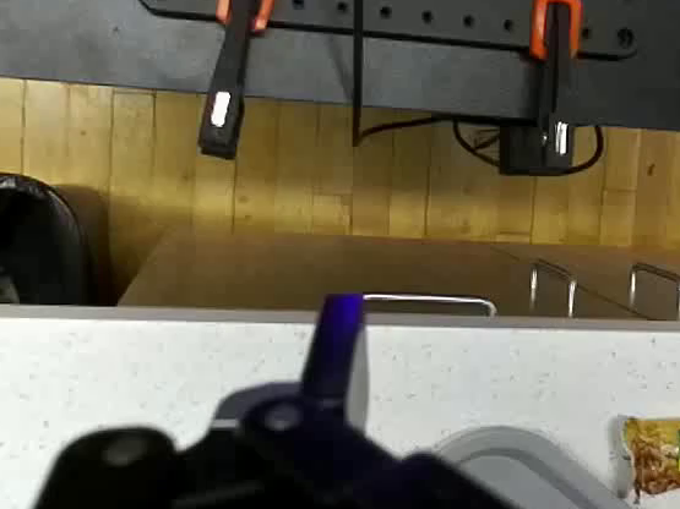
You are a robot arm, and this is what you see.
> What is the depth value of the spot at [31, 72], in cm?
Estimated at 50.8cm.
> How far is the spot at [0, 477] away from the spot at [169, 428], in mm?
Around 87mm, point to point.
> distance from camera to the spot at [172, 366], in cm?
Depth: 49.6cm.
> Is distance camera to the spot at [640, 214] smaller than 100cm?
Nope.
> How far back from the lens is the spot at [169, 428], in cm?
Its depth is about 49.9cm.
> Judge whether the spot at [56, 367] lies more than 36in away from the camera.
Nope.
